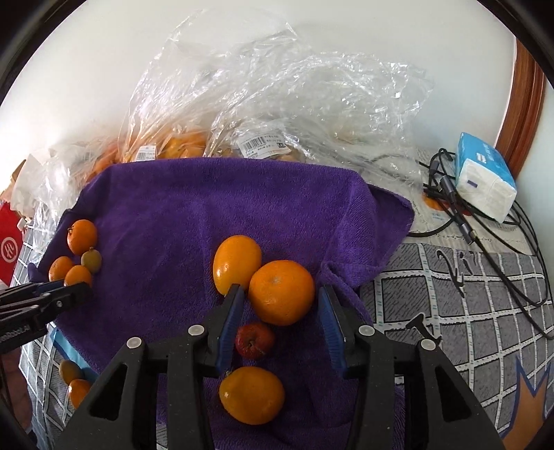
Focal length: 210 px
Prompt: Can you tell me which is farther away, the towel at (208, 208) or the oval orange fruit at (237, 263)? Use a full sentence.
Response: Seen from the camera, of the towel at (208, 208) and the oval orange fruit at (237, 263) the further one is the towel.

Prompt: the tangerine at (281, 305) how wide
Use mm. Use a full sentence.
Response: The physical width of the tangerine at (281, 305) comes out to 39 millimetres.

Prompt: Checking: how far is the small red fruit at (255, 340) from my camera right now? Use mm. Use a full sentence.
Response: The estimated depth of the small red fruit at (255, 340) from the camera is 107 millimetres.

